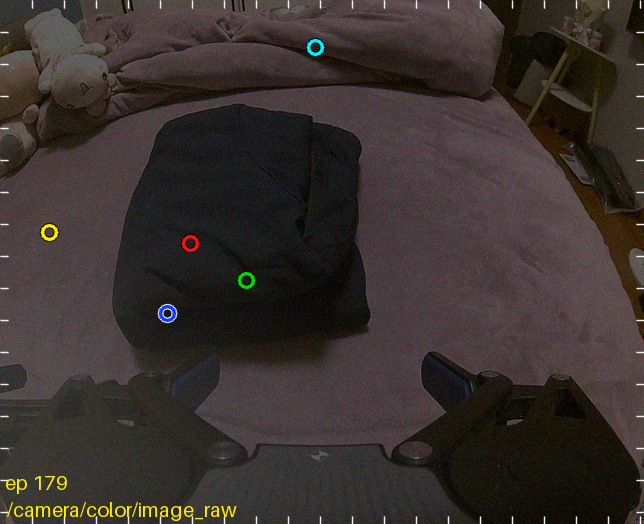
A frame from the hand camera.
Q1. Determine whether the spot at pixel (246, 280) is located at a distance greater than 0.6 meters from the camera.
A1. no

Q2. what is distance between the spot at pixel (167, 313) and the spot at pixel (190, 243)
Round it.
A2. 0.07 meters

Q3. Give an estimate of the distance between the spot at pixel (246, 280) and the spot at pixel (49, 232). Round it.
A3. 0.49 meters

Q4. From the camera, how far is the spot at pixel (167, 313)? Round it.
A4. 0.27 meters

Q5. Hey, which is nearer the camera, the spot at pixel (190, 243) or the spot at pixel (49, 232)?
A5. the spot at pixel (190, 243)

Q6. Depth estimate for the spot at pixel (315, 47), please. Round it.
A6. 0.64 meters

